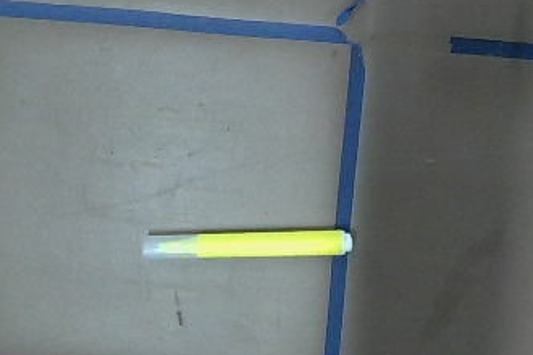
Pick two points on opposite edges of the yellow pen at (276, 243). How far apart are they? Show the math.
Real size ≈ 13.5 cm
Opposite edges: (142, 247), (351, 242)
Size in pixels = √((351 - 142)² + (247 - 242)²) = 209 px
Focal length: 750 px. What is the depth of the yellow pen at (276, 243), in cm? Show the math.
Distance from the camera = focal length · real size / size in pixels = 750 · 13.5 / 209 = 48.4 cm
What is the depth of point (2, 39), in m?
0.47
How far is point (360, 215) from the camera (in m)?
0.48
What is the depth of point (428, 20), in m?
0.46
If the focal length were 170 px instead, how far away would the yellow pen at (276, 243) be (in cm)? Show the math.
Distance from the camera = focal length · real size / size in pixels = 170 · 13.5 / 209 = 11.0 cm
